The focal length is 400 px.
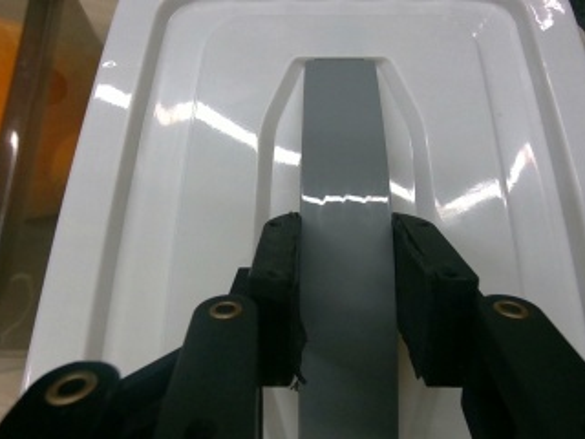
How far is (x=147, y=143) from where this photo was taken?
14.3 centimetres

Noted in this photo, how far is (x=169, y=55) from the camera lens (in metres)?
0.163

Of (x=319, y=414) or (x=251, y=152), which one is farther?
(x=251, y=152)

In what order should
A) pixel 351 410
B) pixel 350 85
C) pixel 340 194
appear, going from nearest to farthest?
pixel 351 410 → pixel 340 194 → pixel 350 85

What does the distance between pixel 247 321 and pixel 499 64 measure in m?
0.136

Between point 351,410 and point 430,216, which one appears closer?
point 351,410

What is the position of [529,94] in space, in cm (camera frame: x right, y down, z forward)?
(8.2, -4.3, 13.3)

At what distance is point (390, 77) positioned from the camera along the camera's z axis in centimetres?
14.7

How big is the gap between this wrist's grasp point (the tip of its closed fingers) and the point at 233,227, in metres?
0.035

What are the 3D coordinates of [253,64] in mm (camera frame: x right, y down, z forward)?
(-16, -62, 159)

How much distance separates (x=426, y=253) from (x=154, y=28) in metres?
0.140

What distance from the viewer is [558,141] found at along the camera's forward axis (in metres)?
0.116

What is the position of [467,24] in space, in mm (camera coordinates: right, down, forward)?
(70, -78, 155)

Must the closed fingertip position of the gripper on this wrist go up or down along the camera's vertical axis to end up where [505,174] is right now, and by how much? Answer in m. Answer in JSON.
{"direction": "up", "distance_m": 0.021}

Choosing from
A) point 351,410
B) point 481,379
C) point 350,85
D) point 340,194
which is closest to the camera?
point 481,379

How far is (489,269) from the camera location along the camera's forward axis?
0.369 feet

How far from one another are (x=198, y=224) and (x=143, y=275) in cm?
2.2

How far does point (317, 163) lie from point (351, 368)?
0.057 m

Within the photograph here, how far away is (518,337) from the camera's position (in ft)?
0.195

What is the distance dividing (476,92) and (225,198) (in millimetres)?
97

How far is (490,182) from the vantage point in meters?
0.124

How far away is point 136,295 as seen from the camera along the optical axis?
11.5 cm

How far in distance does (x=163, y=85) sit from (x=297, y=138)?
0.194 feet

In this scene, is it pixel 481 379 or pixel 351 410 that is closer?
pixel 481 379

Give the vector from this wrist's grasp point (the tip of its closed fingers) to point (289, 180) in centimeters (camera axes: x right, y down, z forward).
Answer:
(-1.5, -2.0, 2.2)

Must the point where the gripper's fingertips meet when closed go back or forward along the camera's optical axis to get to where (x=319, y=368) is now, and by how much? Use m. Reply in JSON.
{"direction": "back", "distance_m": 0.021}

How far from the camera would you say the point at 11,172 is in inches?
6.22
